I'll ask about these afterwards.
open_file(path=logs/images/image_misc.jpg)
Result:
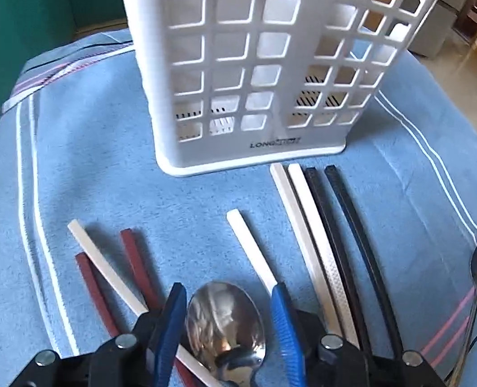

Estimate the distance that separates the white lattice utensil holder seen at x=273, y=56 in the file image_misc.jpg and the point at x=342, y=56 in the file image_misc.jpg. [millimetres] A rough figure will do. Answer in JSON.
{"estimate_mm": 35}
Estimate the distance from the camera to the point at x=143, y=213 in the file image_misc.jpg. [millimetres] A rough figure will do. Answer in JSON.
{"estimate_mm": 156}
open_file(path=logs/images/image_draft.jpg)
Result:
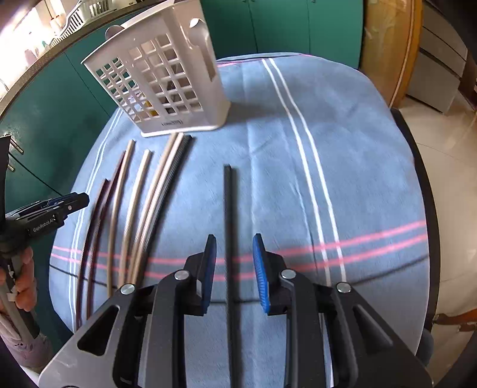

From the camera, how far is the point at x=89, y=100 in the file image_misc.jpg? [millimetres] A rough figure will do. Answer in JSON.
{"estimate_mm": 190}
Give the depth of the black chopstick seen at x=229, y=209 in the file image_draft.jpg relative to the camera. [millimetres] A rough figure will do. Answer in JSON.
{"estimate_mm": 165}
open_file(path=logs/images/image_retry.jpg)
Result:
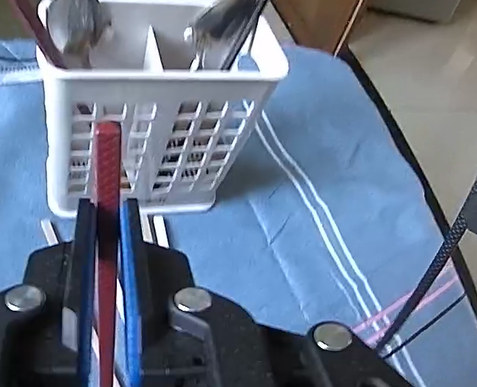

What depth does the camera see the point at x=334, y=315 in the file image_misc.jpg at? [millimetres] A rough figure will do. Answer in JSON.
{"estimate_mm": 139}
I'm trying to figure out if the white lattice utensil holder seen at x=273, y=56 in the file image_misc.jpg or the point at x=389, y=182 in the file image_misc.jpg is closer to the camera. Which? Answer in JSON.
{"estimate": "white lattice utensil holder seen at x=273, y=56 in the file image_misc.jpg"}
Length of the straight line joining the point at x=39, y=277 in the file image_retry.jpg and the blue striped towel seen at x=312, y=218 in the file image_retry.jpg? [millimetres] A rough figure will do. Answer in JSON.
{"estimate_mm": 346}
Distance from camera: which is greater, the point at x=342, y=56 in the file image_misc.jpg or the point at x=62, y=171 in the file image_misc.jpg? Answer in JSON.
{"estimate": "point at x=62, y=171 in the file image_misc.jpg"}
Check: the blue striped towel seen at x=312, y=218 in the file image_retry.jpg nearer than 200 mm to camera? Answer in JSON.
{"estimate": false}
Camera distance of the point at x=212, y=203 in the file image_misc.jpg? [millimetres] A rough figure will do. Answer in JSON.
{"estimate_mm": 166}
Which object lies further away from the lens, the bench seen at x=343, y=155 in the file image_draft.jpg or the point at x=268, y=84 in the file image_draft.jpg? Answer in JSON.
{"estimate": "point at x=268, y=84 in the file image_draft.jpg"}
